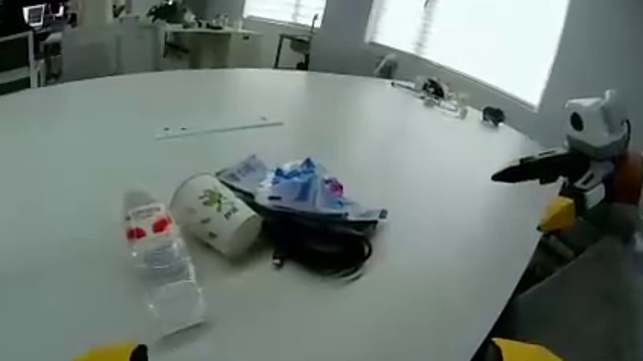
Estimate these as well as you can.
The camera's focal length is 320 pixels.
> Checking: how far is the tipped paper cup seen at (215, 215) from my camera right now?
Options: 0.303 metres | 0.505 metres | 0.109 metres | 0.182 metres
0.303 metres
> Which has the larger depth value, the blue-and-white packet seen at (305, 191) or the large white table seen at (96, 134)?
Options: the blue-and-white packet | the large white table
the large white table
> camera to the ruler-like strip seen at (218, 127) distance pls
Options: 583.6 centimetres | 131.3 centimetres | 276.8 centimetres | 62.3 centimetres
62.3 centimetres
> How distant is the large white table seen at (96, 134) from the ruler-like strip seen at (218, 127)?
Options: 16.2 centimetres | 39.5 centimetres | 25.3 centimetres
25.3 centimetres
